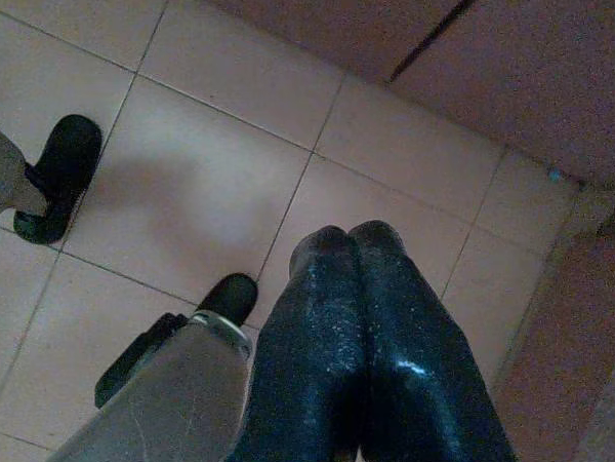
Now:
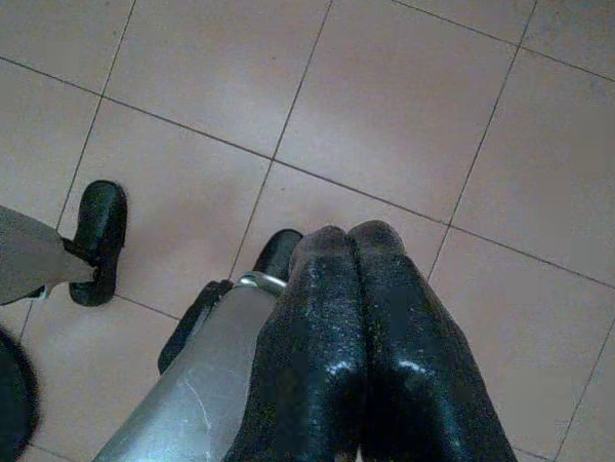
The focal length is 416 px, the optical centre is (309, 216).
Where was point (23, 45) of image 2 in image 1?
out of view
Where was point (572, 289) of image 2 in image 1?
hidden
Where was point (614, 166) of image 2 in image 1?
hidden
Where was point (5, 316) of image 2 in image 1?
out of view
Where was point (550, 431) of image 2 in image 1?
out of view
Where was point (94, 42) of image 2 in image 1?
out of view
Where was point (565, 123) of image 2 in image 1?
hidden
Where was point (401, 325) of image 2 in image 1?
on the gripper
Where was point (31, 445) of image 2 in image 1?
out of view
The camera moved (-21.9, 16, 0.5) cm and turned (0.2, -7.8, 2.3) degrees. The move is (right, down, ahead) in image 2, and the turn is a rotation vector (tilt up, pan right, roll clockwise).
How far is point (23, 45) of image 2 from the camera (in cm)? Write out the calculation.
Match in image 1: out of view, so can't triangulate
Depth ≈ 65.9 cm
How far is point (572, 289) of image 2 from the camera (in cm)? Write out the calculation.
Match in image 1: hidden, so can't triangulate
Depth ≈ 67.1 cm
